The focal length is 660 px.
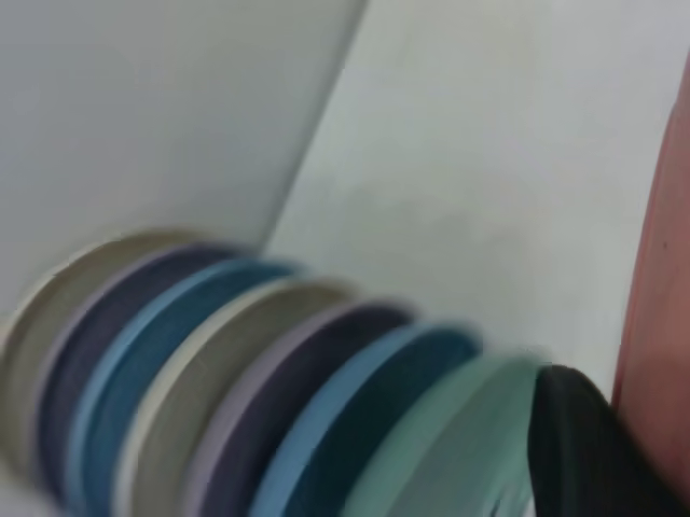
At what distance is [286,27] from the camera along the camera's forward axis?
475mm

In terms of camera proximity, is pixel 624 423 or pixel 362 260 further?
pixel 362 260

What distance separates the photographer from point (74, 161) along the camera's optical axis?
377mm

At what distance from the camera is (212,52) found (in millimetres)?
429

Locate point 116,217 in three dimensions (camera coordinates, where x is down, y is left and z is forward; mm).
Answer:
(-31, 145, 410)

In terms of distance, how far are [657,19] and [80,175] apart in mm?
369

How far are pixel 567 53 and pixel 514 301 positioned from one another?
172 mm

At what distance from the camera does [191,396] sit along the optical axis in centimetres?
27.3

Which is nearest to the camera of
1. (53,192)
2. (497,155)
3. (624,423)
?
(624,423)

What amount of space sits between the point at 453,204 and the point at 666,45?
16.5 centimetres

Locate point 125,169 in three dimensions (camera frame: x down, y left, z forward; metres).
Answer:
(-0.059, 0.139, 0.406)

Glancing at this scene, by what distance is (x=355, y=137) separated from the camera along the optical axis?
50.6 cm

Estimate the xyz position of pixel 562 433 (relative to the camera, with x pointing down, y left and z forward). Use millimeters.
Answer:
(26, -33, 103)

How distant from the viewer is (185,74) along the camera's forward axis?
16.48 inches

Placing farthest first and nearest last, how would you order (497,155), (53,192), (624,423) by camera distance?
1. (497,155)
2. (53,192)
3. (624,423)

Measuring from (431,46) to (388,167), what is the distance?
96 mm

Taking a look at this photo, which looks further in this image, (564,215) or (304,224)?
(304,224)

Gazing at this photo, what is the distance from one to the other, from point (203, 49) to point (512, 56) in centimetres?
21.1

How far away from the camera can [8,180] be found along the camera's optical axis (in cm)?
35.1

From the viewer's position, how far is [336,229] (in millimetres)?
495

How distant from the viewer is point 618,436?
102mm

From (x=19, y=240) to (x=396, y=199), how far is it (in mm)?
245

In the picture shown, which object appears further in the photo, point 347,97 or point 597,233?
point 347,97
